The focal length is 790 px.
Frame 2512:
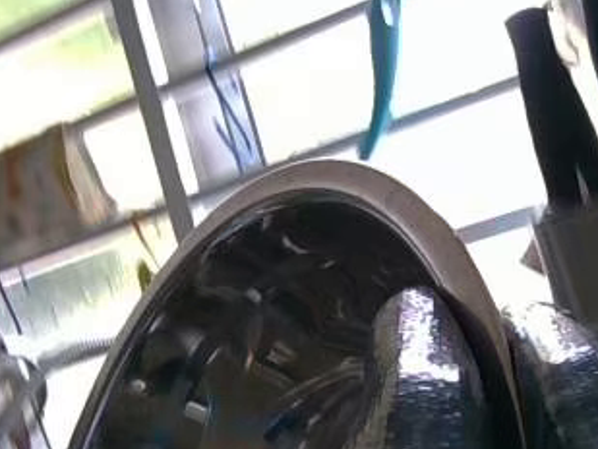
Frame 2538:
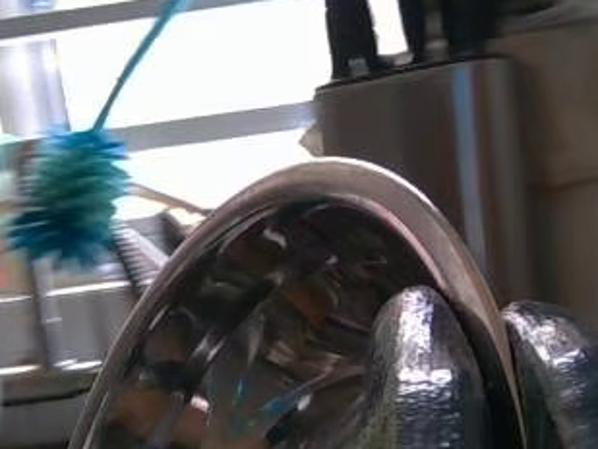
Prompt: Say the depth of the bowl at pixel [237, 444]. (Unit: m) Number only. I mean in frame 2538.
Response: 0.194

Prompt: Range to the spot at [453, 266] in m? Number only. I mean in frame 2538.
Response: 0.099

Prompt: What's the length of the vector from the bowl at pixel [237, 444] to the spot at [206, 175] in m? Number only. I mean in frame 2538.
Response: 0.517

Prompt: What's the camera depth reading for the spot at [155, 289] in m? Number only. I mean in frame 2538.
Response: 0.189

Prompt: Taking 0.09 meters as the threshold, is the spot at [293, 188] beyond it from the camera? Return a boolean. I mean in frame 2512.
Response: True

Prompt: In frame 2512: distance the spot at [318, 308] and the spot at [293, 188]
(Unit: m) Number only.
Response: 0.034

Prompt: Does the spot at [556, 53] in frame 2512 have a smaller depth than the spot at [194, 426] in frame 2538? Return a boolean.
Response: False

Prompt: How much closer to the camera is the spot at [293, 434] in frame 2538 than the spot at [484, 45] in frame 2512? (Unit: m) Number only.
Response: 0.422

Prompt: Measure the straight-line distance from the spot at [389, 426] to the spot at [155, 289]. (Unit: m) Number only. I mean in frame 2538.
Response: 0.129

